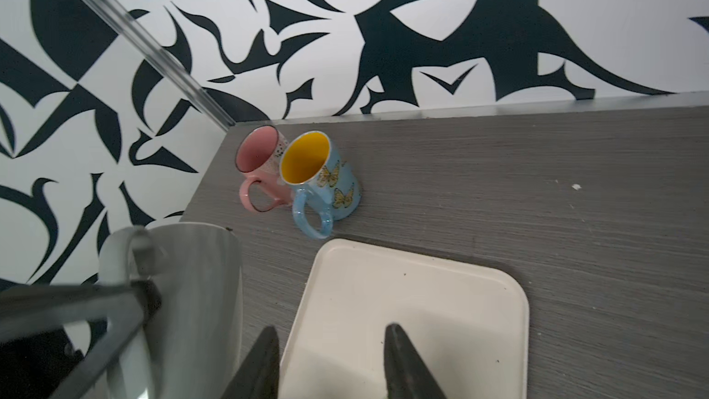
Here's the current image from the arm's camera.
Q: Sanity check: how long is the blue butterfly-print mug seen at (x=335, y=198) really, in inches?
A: Measured end to end, the blue butterfly-print mug seen at (x=335, y=198) is approximately 5.0 inches.
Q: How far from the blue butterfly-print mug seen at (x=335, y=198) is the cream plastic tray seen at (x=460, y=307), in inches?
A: Taking depth into account, the cream plastic tray seen at (x=460, y=307) and the blue butterfly-print mug seen at (x=335, y=198) are 7.9 inches apart.
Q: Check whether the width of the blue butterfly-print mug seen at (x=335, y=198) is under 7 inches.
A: yep
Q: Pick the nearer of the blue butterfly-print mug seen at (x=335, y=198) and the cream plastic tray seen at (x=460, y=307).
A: Of the blue butterfly-print mug seen at (x=335, y=198) and the cream plastic tray seen at (x=460, y=307), the lower depth value goes to the cream plastic tray.
